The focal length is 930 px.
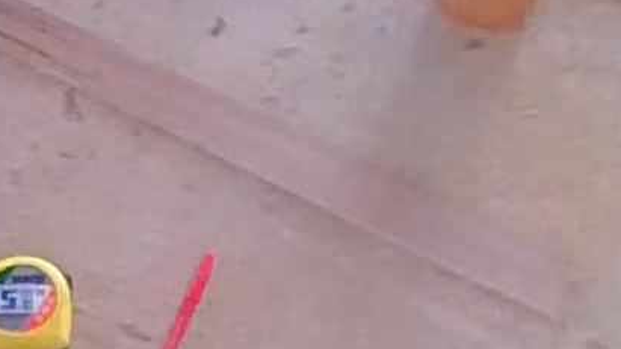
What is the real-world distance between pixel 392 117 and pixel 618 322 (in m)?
0.22

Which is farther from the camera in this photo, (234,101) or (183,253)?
(234,101)

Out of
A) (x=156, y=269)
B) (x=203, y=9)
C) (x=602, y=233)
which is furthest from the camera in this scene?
(x=203, y=9)

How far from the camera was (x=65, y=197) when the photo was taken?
0.68 metres

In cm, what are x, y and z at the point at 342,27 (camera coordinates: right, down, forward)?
(2.7, -12.8, 82.0)

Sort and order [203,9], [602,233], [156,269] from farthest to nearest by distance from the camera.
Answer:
[203,9], [602,233], [156,269]

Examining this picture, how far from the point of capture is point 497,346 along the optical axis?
0.65m

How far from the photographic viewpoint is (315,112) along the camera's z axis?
29.93 inches

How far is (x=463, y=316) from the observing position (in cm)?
66.2

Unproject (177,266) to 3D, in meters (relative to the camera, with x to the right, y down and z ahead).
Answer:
(-0.094, 0.065, 0.658)

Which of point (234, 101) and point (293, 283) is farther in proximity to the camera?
point (234, 101)

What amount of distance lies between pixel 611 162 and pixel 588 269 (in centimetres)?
10.2

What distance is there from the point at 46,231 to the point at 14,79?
15.7 cm

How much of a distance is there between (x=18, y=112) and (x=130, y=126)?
0.305ft

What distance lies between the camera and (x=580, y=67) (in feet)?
2.66

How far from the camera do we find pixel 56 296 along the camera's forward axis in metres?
0.59

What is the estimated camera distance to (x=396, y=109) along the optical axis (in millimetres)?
776

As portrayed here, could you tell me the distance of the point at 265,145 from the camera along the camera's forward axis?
0.73m

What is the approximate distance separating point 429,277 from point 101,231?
23.2 cm

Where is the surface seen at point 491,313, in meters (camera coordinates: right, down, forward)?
(0.119, 0.092, 0.667)

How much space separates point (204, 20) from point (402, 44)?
0.17m

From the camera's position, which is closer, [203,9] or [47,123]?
[47,123]

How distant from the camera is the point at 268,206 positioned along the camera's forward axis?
2.302 ft
